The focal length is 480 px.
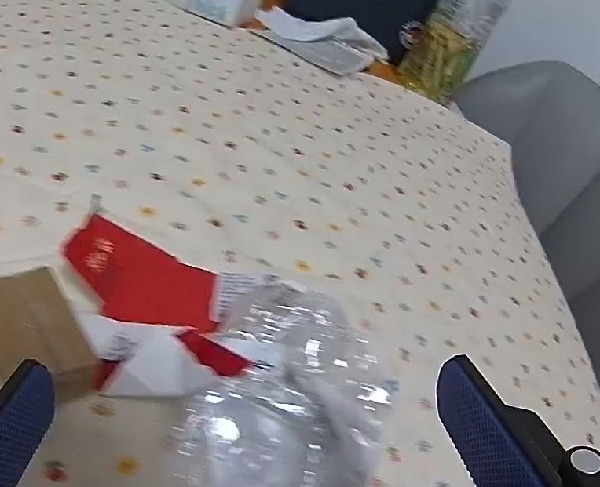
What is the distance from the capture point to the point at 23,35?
0.320 m

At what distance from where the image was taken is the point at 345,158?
0.380 meters

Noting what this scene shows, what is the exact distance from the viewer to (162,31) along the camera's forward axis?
0.419 meters

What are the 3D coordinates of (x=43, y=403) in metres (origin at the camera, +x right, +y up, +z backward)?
(-0.060, -0.039, -0.099)

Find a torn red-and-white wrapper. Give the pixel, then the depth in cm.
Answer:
(150,298), 20.4 cm

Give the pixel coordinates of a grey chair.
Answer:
(596,197)

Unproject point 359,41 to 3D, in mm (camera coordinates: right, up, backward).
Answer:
(86, 273, -618)

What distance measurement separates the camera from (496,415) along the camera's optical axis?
0.287 ft

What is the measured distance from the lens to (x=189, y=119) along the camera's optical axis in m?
0.323

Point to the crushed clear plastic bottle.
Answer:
(283, 415)

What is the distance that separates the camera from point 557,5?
0.894m

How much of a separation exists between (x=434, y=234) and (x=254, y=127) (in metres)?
0.158

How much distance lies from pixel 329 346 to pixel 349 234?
0.457ft

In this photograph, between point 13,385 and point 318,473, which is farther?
point 318,473

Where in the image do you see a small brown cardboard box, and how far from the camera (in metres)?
[34,325], 0.143 metres

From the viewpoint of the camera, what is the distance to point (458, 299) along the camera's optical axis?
309 millimetres

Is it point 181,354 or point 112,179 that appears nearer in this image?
point 181,354

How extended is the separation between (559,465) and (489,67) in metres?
1.105

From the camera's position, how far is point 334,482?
149mm

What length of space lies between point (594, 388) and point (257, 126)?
33.1 cm

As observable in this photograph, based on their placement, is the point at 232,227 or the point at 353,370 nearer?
the point at 353,370
